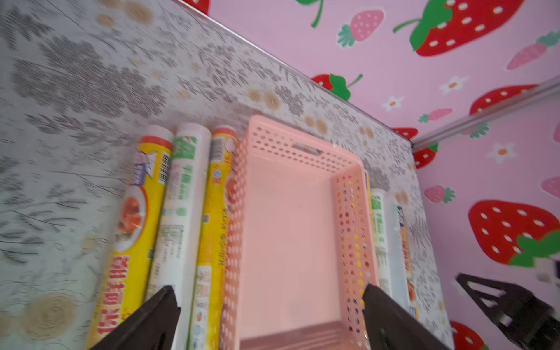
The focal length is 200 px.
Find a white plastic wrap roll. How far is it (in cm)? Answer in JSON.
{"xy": [173, 264], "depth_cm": 22.0}
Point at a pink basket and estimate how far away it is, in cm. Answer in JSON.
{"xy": [300, 261], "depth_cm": 35.1}
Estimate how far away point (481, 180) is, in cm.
62.1
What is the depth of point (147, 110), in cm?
29.0
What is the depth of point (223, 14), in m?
0.399
